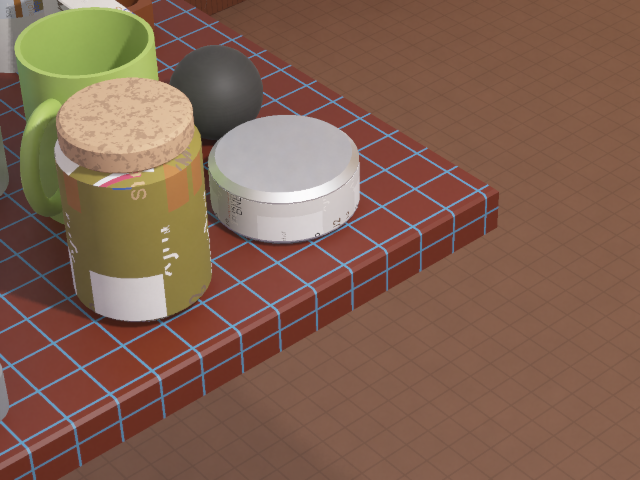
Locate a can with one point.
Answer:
(284, 179)

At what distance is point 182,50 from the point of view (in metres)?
1.062

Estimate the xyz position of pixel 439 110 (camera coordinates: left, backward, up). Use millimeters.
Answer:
(-165, -2221, 178)

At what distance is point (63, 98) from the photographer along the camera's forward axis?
0.857m

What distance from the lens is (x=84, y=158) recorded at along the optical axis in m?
0.783

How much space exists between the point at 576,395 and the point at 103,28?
0.986m

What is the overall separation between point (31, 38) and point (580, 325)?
42.82 inches

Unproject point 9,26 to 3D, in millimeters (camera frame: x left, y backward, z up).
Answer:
(197, -1024, 136)

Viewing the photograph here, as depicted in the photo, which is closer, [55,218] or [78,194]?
[78,194]

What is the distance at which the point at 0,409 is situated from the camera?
0.784m

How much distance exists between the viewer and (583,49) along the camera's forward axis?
2.341m

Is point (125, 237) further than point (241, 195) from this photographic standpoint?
No

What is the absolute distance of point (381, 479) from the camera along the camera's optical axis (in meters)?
1.671

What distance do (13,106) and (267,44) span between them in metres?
1.380

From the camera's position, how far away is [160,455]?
1706 millimetres

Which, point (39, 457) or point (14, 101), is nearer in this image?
point (39, 457)

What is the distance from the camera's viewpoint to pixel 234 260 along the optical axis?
0.884 metres

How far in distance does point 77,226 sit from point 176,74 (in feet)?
0.563
